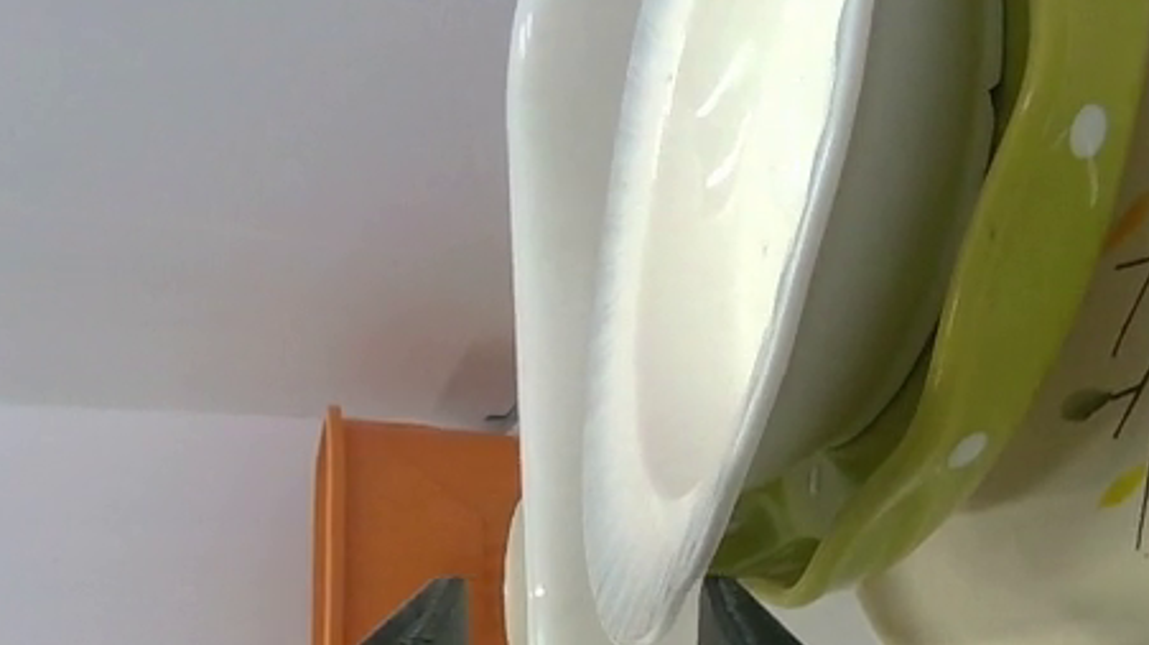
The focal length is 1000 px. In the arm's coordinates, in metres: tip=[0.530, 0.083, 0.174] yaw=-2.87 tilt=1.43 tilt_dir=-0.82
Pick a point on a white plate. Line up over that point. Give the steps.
White plate: at (757, 177)
Where the gripper would land: (1087, 608)
Gap right in the image ≈ -0.067 m
Gap up in the image ≈ 0.111 m
Image right, in the arm's axes = (cos(yaw), sin(yaw)) = (cos(-2.87), sin(-2.87)) = (-0.963, -0.268)
Image up, in the arm's axes = (-sin(yaw), cos(yaw)) = (0.268, -0.963)
Move = gap right × image right + gap up × image up = -0.067 × (-0.963, -0.268) + 0.111 × (0.268, -0.963) = (0.094, -0.089) m
Goal = tip + move = (0.530, 0.083) + (0.094, -0.089) = (0.624, -0.006) m
Distance to move = √(0.094² + (-0.089)²) = 0.129 m
Lined up before moving (within 0.02 m)? 0.129 ≥ 0.02, so no
